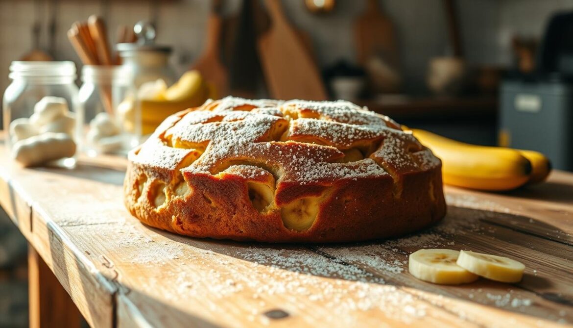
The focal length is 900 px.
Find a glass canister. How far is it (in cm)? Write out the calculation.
Pixel: (41, 112)
Endpoints: (40, 61), (44, 162)
Apparent size = √((44 - 40)² + (162 - 61)²) = 101 px
Physical size ≈ 9.0 cm
Depth = focal length × physical size / apparent size = 900 × 9.0 / 101 = 80.2 cm
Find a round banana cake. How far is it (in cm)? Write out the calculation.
Pixel: (284, 172)
Endpoints: (128, 170), (440, 177)
Apparent size = √((440 - 128)² + (177 - 170)²) = 312 px
Physical size ≈ 19.2 cm
Depth = focal length × physical size / apparent size = 900 × 19.2 / 312 = 55.4 cm
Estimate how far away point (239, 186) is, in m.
0.54
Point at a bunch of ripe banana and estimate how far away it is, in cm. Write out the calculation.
Pixel: (485, 163)
Endpoints: (404, 129), (546, 176)
Apparent size = √((546 - 404)² + (176 - 129)²) = 150 px
Physical size ≈ 11.8 cm
Depth = focal length × physical size / apparent size = 900 × 11.8 / 150 = 70.8 cm
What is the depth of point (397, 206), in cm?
55.7
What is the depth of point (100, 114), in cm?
85.1
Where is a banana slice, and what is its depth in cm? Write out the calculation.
Pixel: (439, 267)
Endpoints: (410, 260), (478, 277)
Apparent size = √((478 - 410)² + (277 - 260)²) = 70 px
Physical size ≈ 3.8 cm
Depth = focal length × physical size / apparent size = 900 × 3.8 / 70 = 48.9 cm
